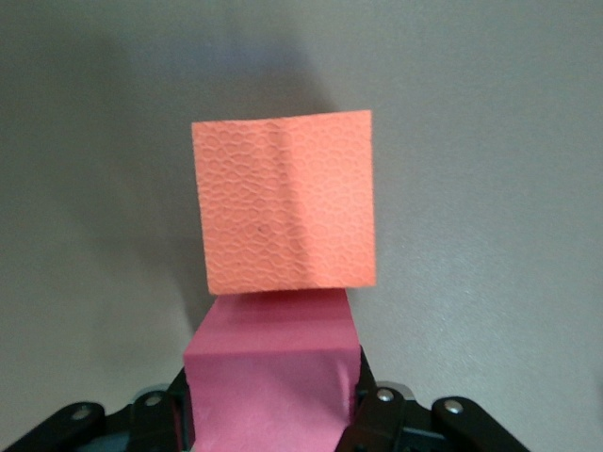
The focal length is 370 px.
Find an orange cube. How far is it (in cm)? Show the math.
Position in the image: (284, 202)
Edge pixels: (199, 209), (373, 198)
Apparent size = sqrt((373 - 199)^2 + (209 - 198)^2) = 174 px
Physical size ≈ 5.8 cm
Distance from the camera = focal length * physical size / apparent size = 370 * 5.8 / 174 = 12.3 cm
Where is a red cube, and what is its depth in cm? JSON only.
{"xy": [272, 377], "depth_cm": 12.7}
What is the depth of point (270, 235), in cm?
12.3
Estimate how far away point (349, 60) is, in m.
0.172
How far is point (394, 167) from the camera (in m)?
0.179
